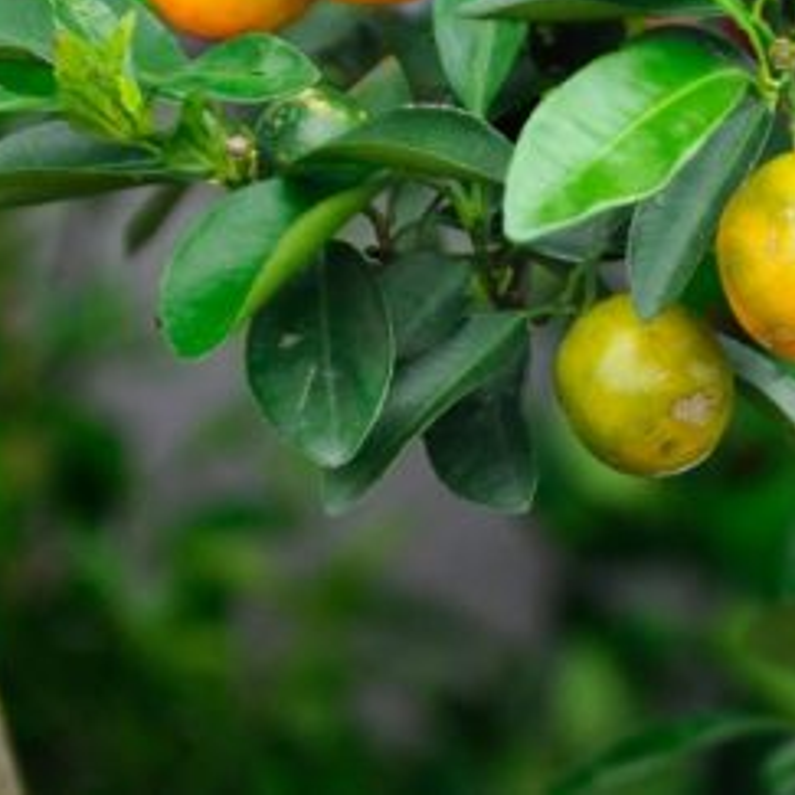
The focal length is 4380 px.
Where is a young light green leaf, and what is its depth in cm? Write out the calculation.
Pixel: (616, 132)
Edges: (505, 214), (721, 57)
Size in the image = sqrt((721 - 505)**2 + (214 - 57)**2) = 267 px
True size ~ 4.4 cm
Distance from the camera = focal length * true size / size in the image = 4380 * 4.4 / 267 = 72.2 cm
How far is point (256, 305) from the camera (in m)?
0.780
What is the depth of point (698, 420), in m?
0.798
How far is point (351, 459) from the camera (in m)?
0.790
